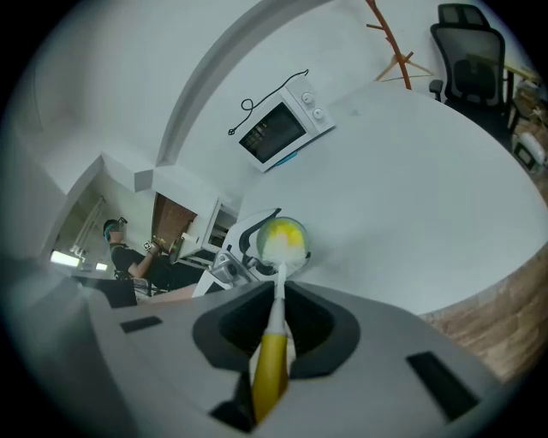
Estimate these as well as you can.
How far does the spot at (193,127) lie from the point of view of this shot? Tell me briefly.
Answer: Measured from the camera, the spot at (193,127) is 822 millimetres away.
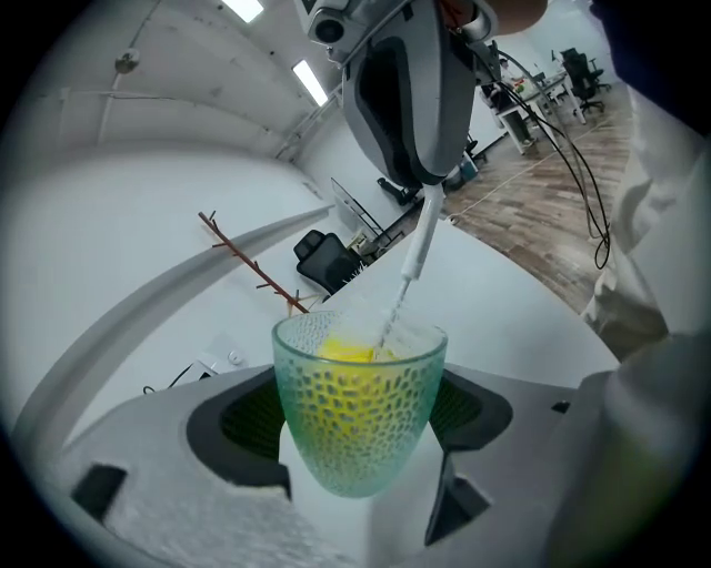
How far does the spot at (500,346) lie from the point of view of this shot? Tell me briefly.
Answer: Measured from the camera, the spot at (500,346) is 140 millimetres away.
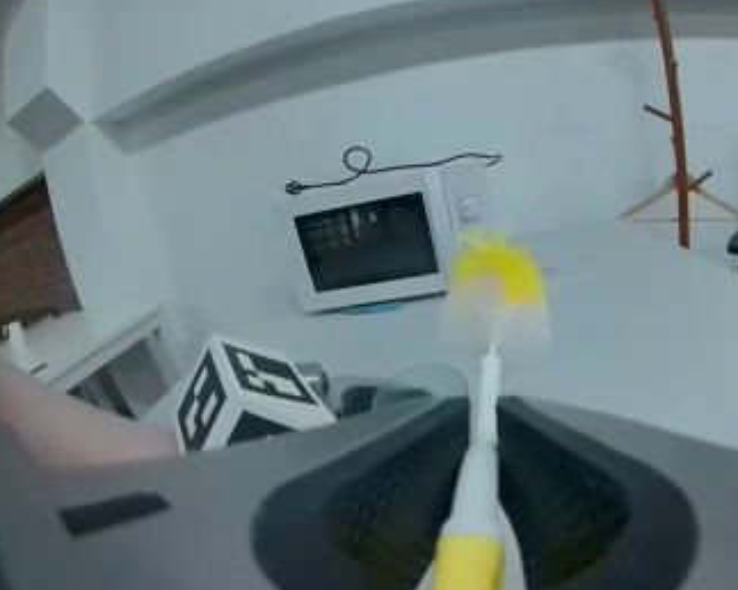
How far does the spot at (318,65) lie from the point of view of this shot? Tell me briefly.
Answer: Measured from the camera, the spot at (318,65) is 982 millimetres away.
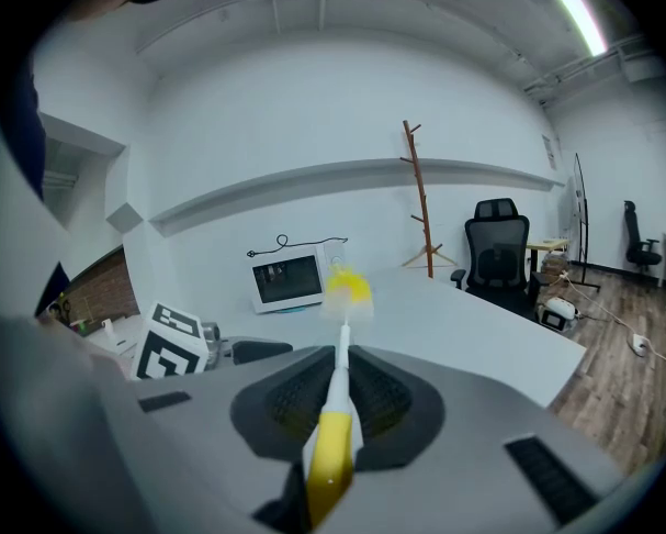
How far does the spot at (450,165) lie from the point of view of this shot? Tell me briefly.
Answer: Measured from the camera, the spot at (450,165) is 1033 millimetres away.
